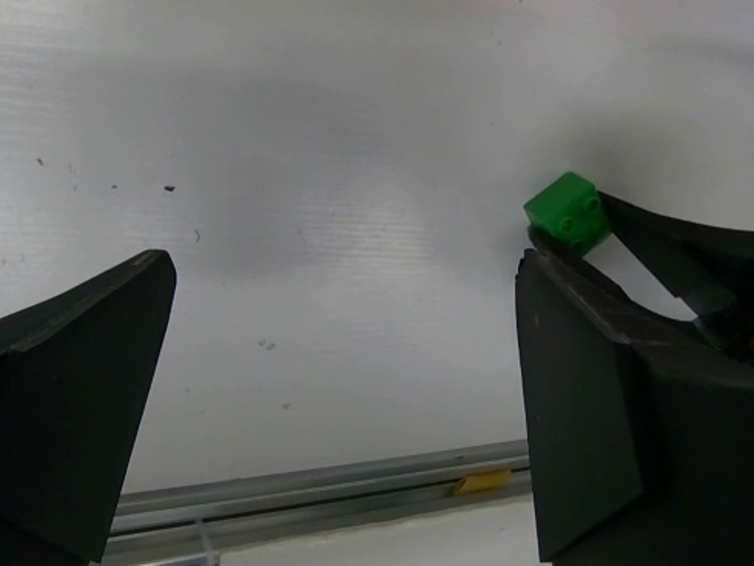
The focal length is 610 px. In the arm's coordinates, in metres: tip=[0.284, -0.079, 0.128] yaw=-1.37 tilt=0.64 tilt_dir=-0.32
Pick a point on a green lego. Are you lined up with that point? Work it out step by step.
Green lego: at (566, 210)
Going straight down, the gripper lands at: (238, 151)
Error right in the picture: about 0.160 m
Error up in the picture: about -0.039 m
Picture right, in the arm's axes = (cos(yaw), sin(yaw)) = (cos(-1.37), sin(-1.37)) = (0.199, -0.980)
Picture up, in the arm's axes = (-sin(yaw), cos(yaw)) = (0.980, 0.199)
Move = error right * picture right + error up * picture up = 0.160 * (0.199, -0.980) + (-0.039) * (0.980, 0.199) = (-0.006, -0.165) m
Target = tip + move = (0.284, -0.079) + (-0.006, -0.165) = (0.278, -0.244) m
Length of the move = sqrt((-0.006)^2 + (-0.165)^2) = 0.165 m
Lined up (within 0.02 m)? 0.165 >= 0.02, so no
